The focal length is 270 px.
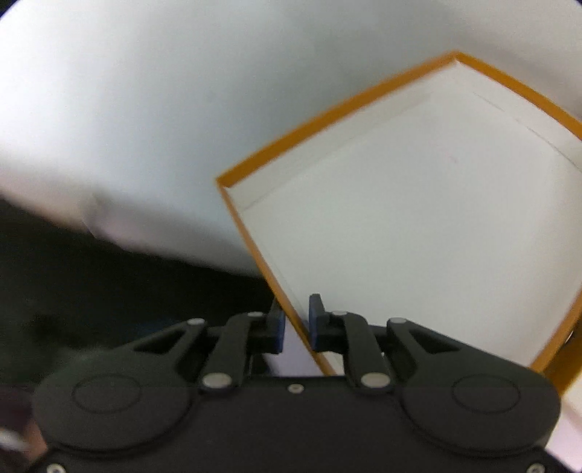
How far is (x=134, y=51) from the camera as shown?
1.010 ft

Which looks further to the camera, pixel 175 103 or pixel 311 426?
pixel 175 103

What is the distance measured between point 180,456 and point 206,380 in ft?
0.076

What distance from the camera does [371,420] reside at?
4.7 cm

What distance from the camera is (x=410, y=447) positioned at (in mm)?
39

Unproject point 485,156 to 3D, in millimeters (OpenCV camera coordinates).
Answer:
(169, -85, 189)

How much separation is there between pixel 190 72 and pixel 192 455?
0.550 meters

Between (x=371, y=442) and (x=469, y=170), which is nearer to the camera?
(x=371, y=442)

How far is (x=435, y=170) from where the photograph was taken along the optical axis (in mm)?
193

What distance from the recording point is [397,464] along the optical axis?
35 millimetres

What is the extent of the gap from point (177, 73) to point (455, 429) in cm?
57.1

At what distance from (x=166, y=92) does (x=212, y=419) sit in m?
0.554

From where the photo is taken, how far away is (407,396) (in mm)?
53

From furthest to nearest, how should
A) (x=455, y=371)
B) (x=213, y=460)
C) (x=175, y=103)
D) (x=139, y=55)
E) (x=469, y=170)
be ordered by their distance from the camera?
1. (x=175, y=103)
2. (x=139, y=55)
3. (x=469, y=170)
4. (x=455, y=371)
5. (x=213, y=460)

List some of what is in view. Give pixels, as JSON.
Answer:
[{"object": "orange box lid", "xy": [411, 232]}]

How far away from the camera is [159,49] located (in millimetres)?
332

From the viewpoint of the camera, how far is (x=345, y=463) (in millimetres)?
37

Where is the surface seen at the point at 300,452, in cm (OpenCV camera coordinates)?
(0.0, 3.7, 4.0)
